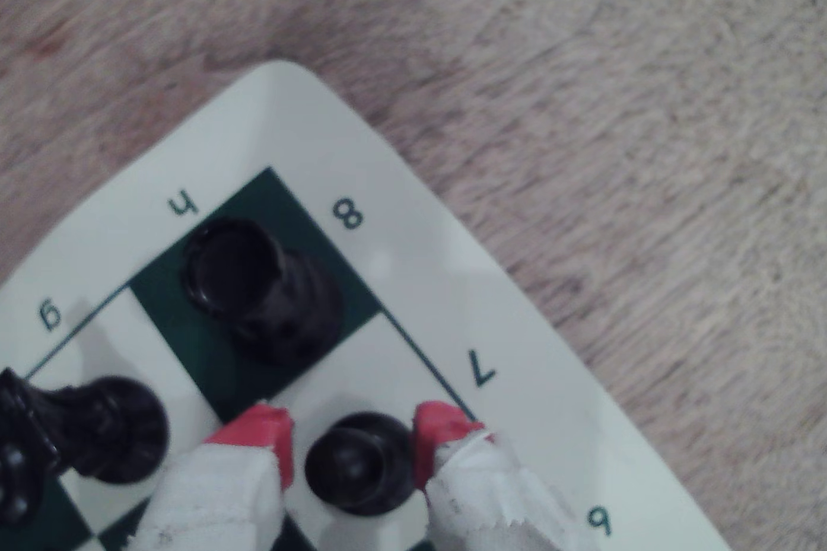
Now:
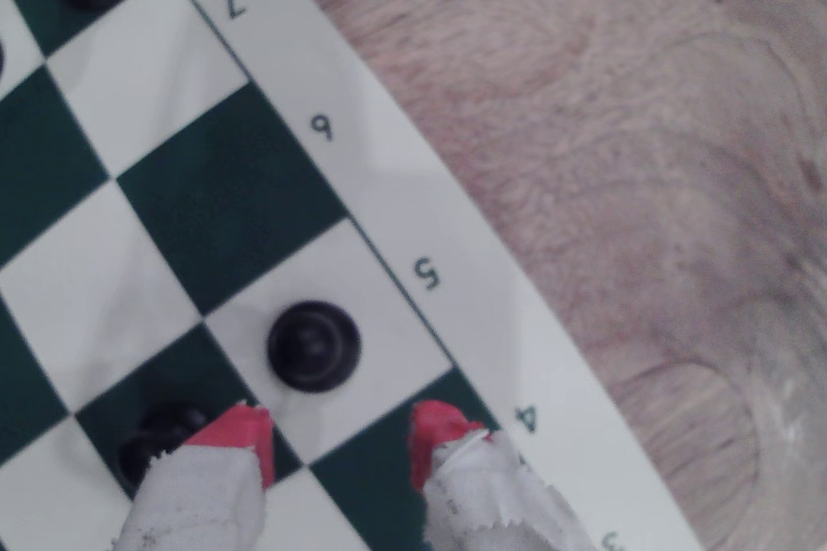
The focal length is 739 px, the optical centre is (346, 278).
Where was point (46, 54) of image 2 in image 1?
[227, 424]
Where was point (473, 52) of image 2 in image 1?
[756, 401]
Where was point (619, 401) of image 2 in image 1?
out of view
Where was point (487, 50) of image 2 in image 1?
[770, 394]
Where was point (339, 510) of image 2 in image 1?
out of view
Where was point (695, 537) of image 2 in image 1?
out of view
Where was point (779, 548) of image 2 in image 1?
out of view
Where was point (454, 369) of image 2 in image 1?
out of view
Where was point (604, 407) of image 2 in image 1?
out of view
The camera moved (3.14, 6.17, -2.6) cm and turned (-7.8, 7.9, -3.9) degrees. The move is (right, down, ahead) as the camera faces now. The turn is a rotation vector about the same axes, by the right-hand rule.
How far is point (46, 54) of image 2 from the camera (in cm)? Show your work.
In image 1: (227, 424)
Lens distortion: too large to triangulate
Estimated depth ≈ 15.7 cm
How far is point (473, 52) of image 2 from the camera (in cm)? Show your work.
In image 1: (756, 401)
Lens distortion: too large to triangulate
Estimated depth ≈ 15.5 cm
